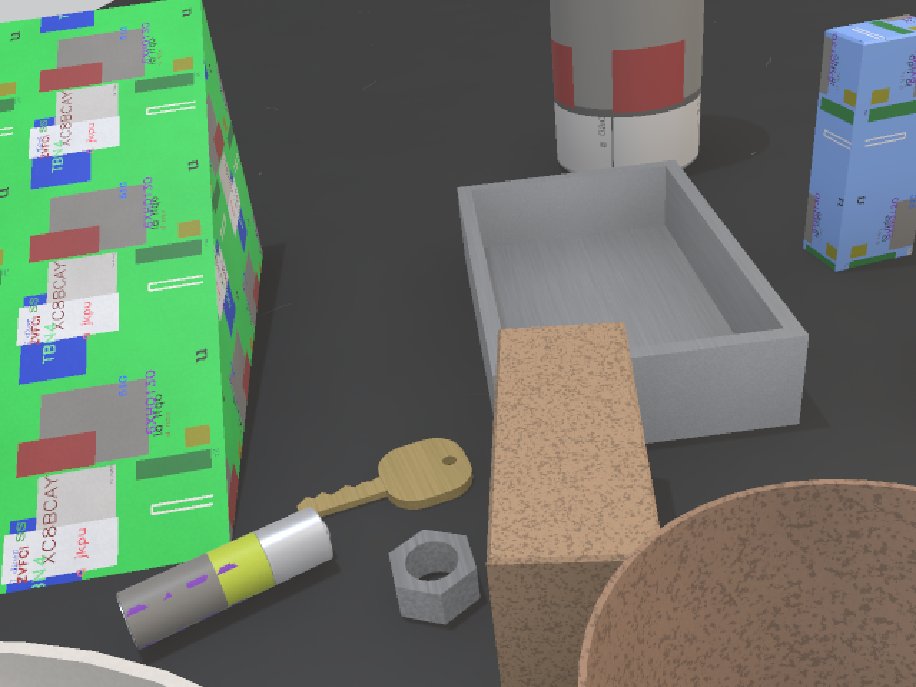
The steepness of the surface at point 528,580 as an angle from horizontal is 90 deg.
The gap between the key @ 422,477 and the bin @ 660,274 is 0.9cm.
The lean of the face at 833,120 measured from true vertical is 0 deg.
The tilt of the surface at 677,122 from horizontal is 90 deg.
